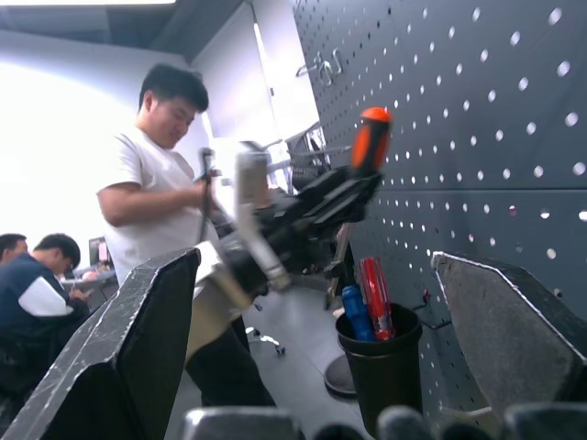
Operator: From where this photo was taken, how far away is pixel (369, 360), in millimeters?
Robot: 345 mm
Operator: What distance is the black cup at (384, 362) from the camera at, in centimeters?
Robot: 33.8 cm
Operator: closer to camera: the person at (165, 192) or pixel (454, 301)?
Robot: pixel (454, 301)
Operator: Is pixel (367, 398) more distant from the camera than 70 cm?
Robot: no
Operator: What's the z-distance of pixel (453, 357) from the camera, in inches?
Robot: 14.6 in
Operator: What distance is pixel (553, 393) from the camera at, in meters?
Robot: 0.062 m
